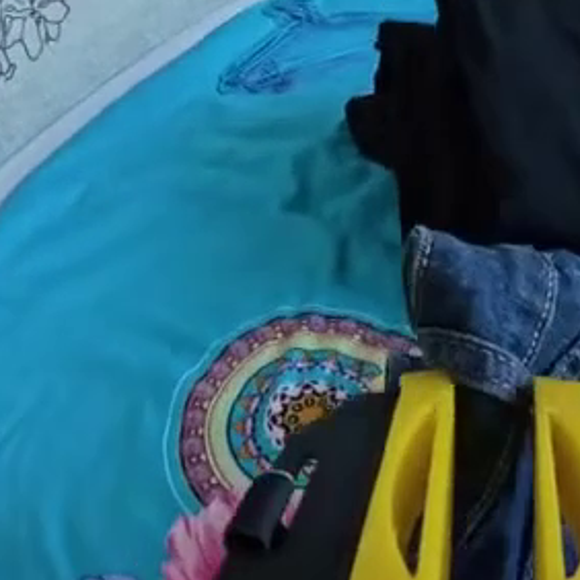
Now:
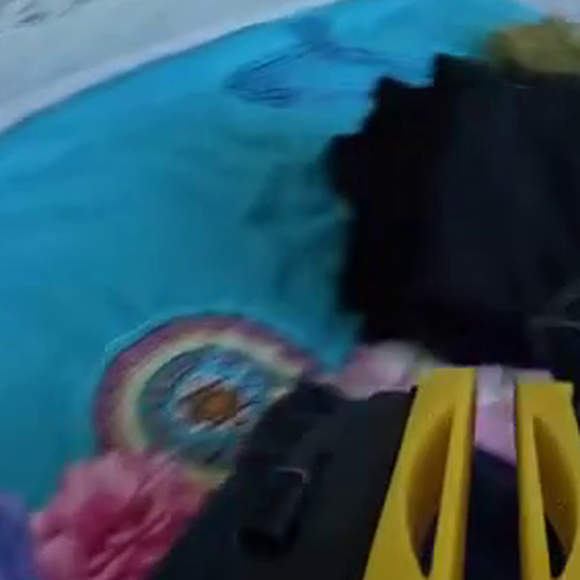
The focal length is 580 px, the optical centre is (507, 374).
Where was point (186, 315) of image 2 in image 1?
[251, 329]
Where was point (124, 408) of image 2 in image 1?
[213, 446]
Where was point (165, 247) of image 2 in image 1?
[208, 263]
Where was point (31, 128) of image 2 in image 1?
[31, 188]
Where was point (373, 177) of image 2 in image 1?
[403, 133]
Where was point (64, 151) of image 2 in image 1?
[72, 199]
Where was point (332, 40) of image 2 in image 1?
[314, 11]
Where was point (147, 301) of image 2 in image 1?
[206, 324]
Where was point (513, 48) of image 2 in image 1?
out of view
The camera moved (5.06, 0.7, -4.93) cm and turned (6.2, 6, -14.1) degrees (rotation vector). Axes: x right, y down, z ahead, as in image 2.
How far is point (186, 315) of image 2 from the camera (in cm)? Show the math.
Same point in image 1: (251, 329)
Lens distortion: too large to triangulate
Depth ≈ 56.1 cm
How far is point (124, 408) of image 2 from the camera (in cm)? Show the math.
Same point in image 1: (213, 446)
Lens distortion: too large to triangulate
Depth ≈ 47.0 cm
